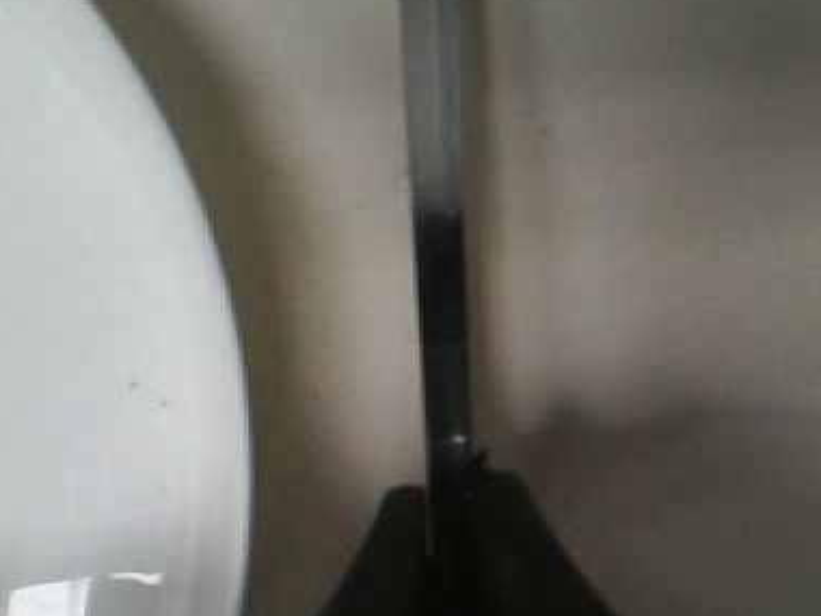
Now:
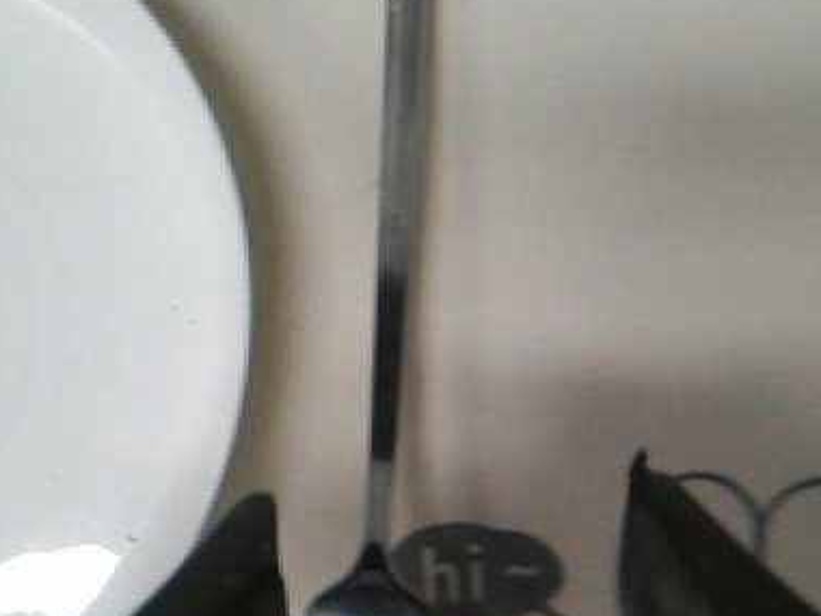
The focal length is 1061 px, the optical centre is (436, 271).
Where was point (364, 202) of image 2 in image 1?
[394, 198]
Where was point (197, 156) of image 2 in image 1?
[131, 161]
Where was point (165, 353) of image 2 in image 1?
[124, 456]
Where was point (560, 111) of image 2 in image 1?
[680, 27]
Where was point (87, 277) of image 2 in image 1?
out of view
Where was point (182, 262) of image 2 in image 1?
[132, 320]
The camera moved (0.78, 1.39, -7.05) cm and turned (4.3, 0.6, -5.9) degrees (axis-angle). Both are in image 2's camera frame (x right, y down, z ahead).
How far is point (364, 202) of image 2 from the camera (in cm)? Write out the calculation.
Match in image 1: (394, 198)
Lens distortion: small
Corrected for the turn = (394, 198) rotated by (-4.3, -0.6, 5.9) degrees = (387, 273)
Shift in y = 273 - 202 = 71 px
Pixels from centre = 273 - 271 = 2 px
Depth = (focal length × move down - pixels from centre × move ahead) / shift = (1061 × 1.39 - 2 × (-7.05)) / 71 = (1474.79 - (-14.1)) / 71 = 1488.89 / 71 = 21.0 cm
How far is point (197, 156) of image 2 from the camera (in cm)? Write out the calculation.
Match in image 1: (131, 161)
Lens distortion: small
Corrected for the turn = (131, 161) rotated by (-4.3, -0.6, 5.9) degrees = (130, 209)
Shift in x = 130 - 197 = -67 px
Pixels from centre = 130 - 436 = -306 px
Depth = (focal length × move right - pixels from centre × move ahead) / shift = (1061 × 0.78 - (-306) × (-7.05)) / (-67) = (827.58 - 2157.3) / (-67) = -1329.72 / (-67) = 19.8 cm
